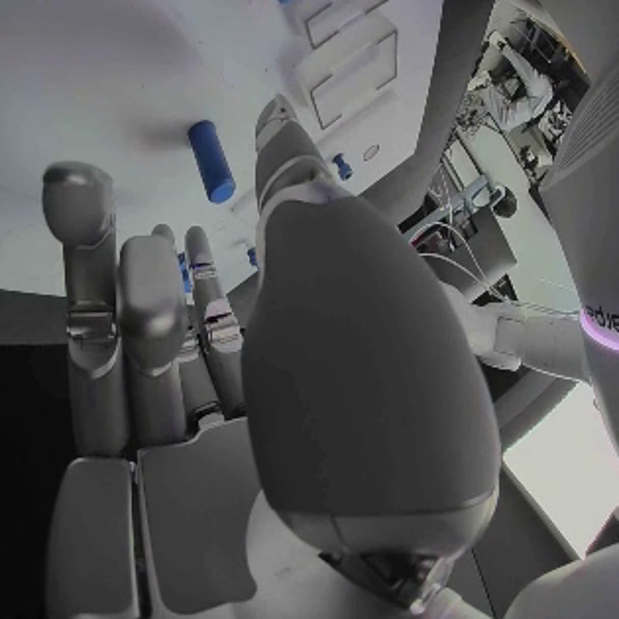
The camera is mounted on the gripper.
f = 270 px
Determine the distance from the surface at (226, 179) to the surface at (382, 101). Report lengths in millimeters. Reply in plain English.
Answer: Approximately 165 millimetres.
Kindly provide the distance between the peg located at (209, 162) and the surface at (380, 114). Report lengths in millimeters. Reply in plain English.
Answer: approx 172 millimetres
